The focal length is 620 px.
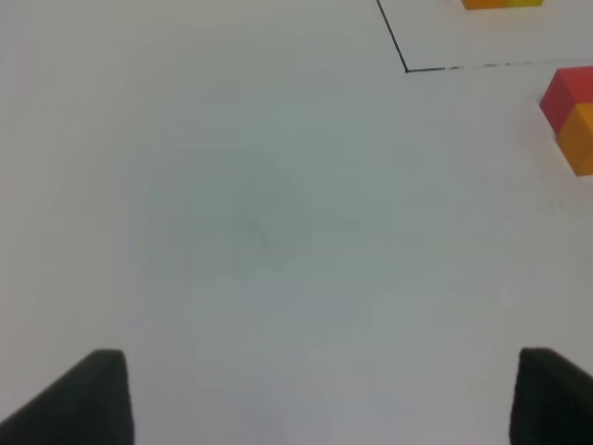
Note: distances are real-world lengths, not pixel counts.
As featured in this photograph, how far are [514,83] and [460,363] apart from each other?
27.5 cm

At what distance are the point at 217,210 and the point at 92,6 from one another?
0.263 meters

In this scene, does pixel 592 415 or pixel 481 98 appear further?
pixel 481 98

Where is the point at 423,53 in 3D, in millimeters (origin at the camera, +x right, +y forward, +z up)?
(114, 555, 152)

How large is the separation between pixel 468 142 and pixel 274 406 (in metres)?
0.263

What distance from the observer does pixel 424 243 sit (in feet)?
1.418

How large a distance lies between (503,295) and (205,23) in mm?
353

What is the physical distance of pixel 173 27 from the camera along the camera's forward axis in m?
0.561

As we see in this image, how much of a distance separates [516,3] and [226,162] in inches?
13.31

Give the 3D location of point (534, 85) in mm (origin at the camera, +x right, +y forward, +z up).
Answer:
(206, 536, 119)

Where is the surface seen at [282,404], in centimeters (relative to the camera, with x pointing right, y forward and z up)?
(-0.8, 36.0, -10.5)

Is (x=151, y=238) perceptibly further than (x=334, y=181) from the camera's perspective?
No

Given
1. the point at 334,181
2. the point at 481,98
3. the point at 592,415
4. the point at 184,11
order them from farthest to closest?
1. the point at 184,11
2. the point at 481,98
3. the point at 334,181
4. the point at 592,415

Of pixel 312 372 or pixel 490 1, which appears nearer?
pixel 312 372

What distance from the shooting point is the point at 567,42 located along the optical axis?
22.54 inches

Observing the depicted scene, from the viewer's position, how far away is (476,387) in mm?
371

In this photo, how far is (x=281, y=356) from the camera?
0.378m

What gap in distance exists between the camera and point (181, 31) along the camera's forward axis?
1.831ft

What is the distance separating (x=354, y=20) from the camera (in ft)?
1.902

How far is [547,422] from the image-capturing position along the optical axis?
10.7cm

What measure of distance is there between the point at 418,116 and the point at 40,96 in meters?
0.304

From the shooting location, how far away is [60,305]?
392mm

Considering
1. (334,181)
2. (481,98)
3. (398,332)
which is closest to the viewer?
(398,332)
